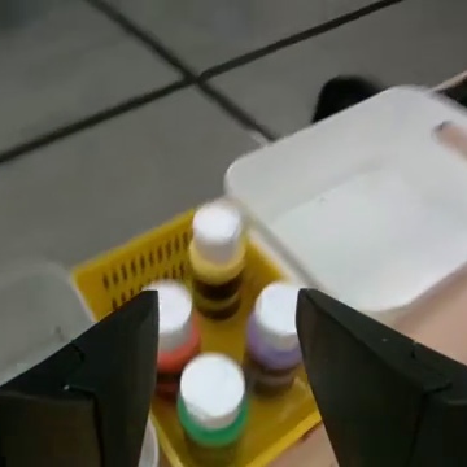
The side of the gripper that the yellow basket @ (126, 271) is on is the left.
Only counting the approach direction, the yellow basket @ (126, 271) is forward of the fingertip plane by 6.6 in.
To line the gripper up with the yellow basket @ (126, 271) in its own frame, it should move 2.3 in to the left and 2.6 in down.
